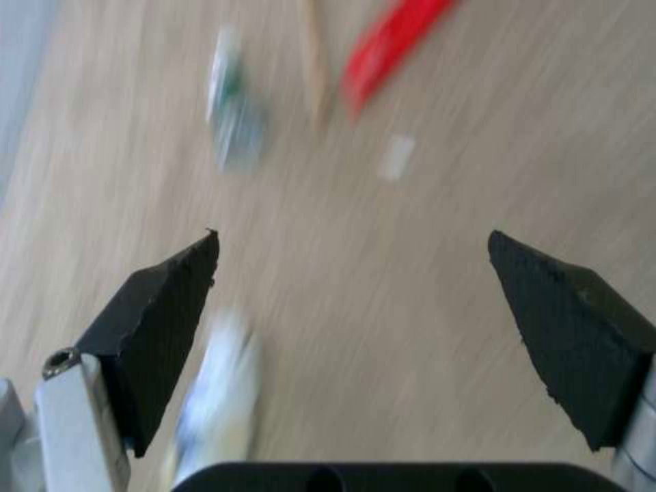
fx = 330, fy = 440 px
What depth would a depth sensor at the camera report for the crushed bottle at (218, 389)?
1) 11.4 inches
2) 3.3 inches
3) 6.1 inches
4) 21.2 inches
1

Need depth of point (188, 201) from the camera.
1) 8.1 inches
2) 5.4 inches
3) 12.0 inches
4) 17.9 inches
4

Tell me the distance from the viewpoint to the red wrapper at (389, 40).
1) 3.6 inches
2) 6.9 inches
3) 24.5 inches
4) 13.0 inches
4

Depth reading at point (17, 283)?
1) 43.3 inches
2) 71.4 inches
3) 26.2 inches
3

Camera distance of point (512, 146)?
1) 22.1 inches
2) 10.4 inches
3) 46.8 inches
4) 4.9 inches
2

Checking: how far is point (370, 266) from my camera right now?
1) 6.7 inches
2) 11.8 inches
2

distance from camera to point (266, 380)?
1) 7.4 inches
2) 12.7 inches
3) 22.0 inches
2

